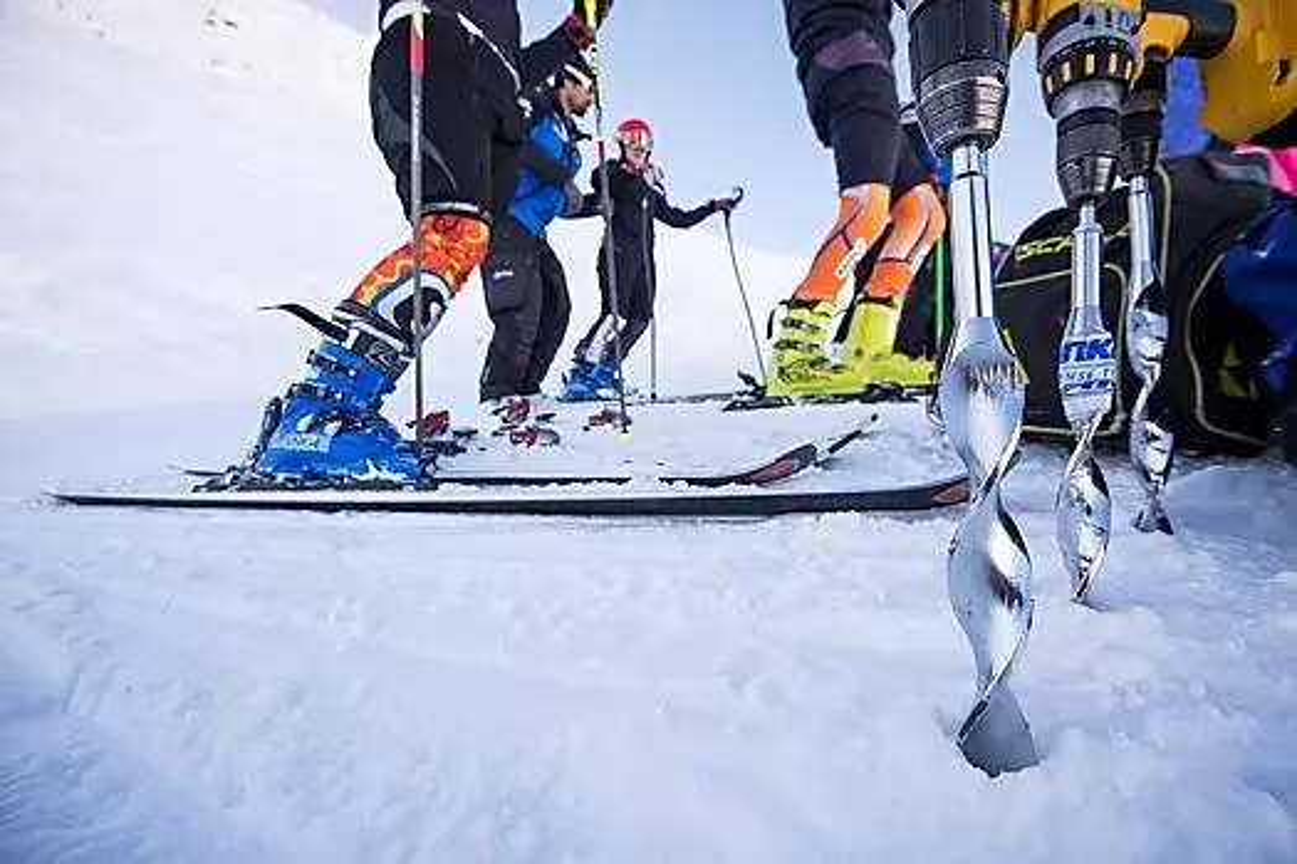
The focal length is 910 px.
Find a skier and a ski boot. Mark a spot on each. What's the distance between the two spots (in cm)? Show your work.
Skier: at (528, 246), depth ≈ 359.5 cm
Ski boot: at (340, 417), depth ≈ 190.2 cm
Gap in the image plane ≈ 72.4 cm
Depth gap = 359.5 − 190.2 = 169.3 cm
Total distance = √(gap in the image plane² + depth gap²) = √(72.4² + 169.3²) = 184.1 cm
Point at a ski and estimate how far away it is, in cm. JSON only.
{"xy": [558, 506], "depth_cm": 156.1}
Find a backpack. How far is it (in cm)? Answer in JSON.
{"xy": [1191, 298], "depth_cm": 153.0}
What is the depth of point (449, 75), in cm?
210.8
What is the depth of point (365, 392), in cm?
193.7
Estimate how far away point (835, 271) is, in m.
3.136
